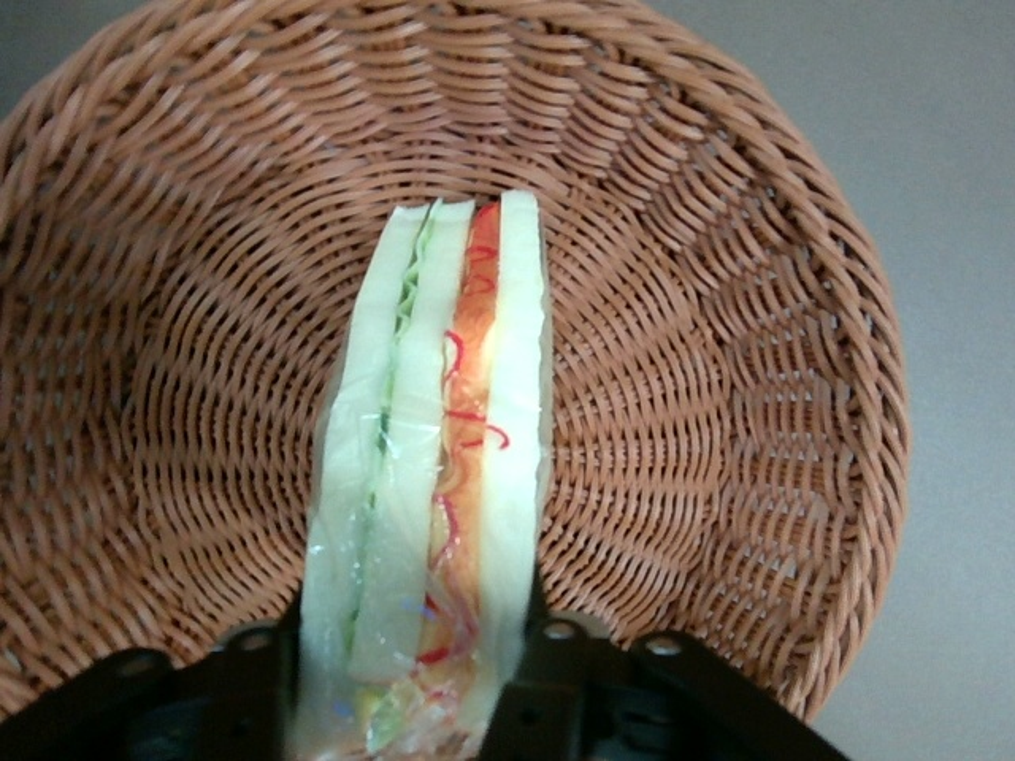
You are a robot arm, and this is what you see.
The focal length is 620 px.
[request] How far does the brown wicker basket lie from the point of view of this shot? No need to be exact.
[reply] It's roughly 197 millimeters from the lens.
